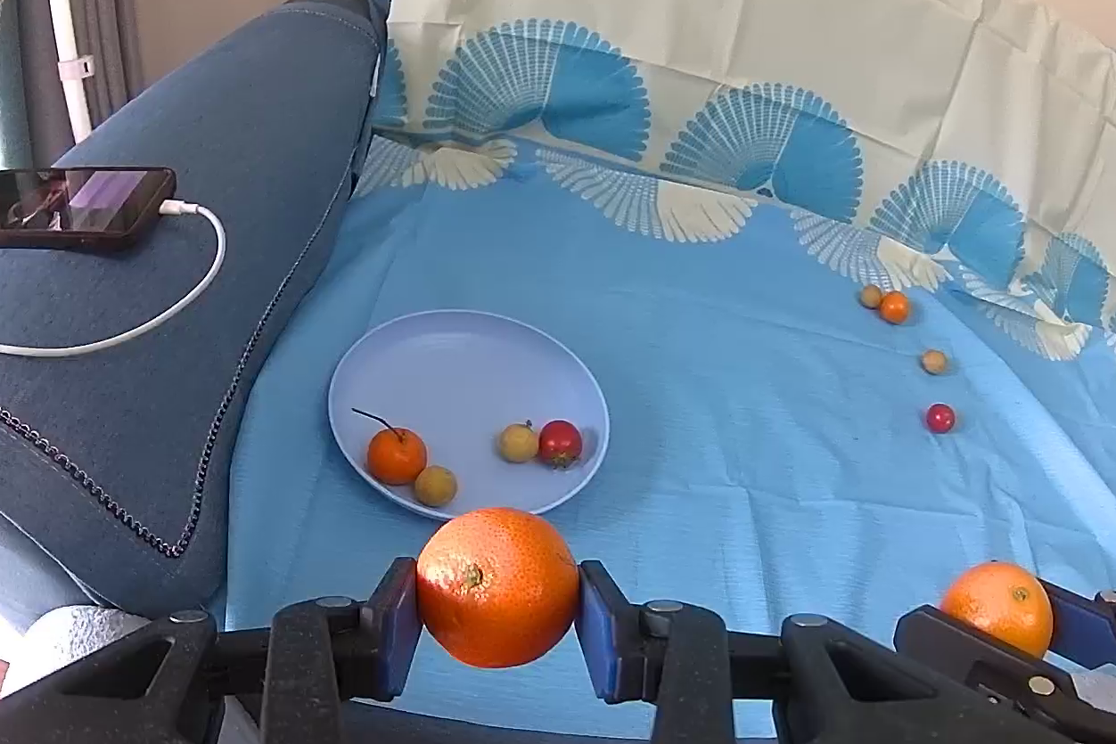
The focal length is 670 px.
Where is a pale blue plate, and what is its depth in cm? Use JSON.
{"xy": [467, 363], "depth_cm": 51.4}
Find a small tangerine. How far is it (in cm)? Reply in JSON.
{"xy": [395, 454], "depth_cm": 42.0}
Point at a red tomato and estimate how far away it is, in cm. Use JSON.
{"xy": [562, 440], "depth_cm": 45.7}
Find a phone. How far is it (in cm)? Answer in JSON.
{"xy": [57, 220], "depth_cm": 31.1}
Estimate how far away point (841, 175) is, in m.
0.74
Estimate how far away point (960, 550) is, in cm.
46.3
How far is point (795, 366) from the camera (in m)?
0.59
